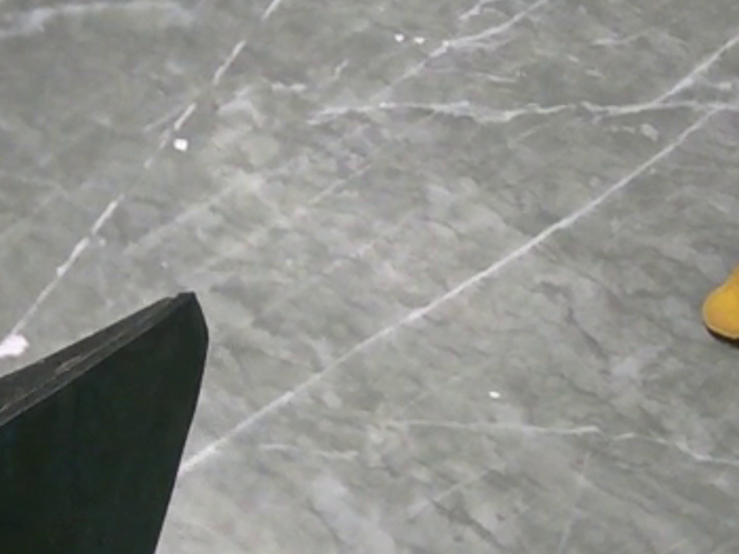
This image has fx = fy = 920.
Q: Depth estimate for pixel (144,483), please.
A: Somewhere near 13.2 centimeters.
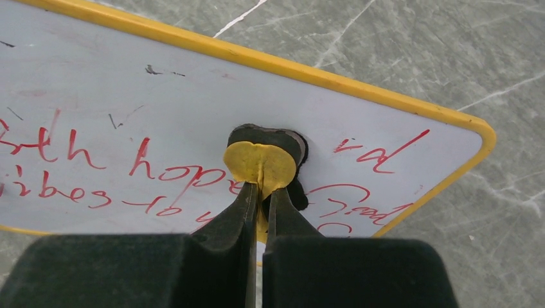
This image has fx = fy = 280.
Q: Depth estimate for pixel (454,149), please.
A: Somewhere near 14.3 centimeters.
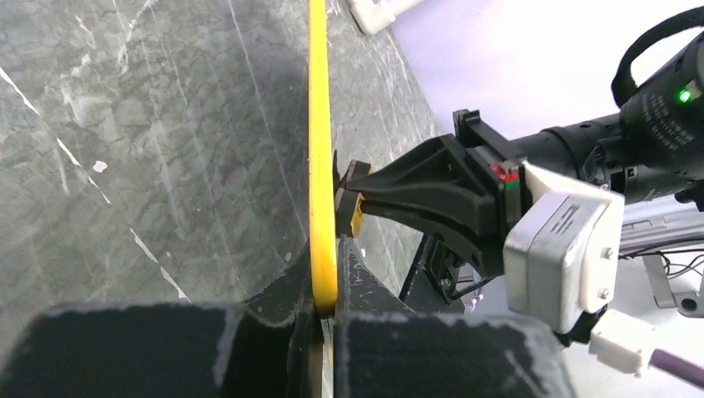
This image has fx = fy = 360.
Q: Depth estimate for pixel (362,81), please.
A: Somewhere near 49.0 centimeters.
